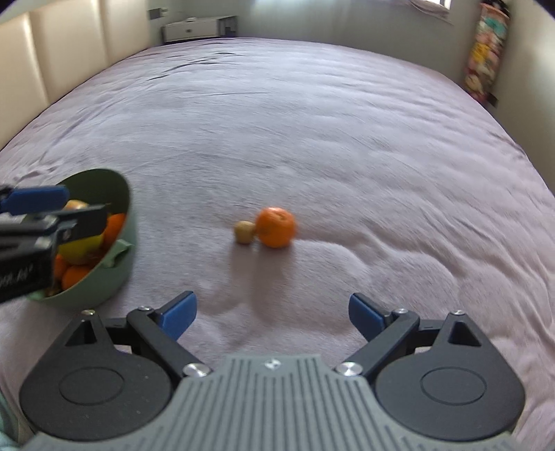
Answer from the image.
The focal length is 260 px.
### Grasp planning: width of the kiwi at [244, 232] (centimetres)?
2.5 centimetres.

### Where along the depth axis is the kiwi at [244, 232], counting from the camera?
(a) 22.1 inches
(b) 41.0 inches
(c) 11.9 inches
c

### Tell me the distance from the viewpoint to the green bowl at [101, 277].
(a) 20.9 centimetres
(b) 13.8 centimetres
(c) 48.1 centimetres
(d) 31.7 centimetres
a

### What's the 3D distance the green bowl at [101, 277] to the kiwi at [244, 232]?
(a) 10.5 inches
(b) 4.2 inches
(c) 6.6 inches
c

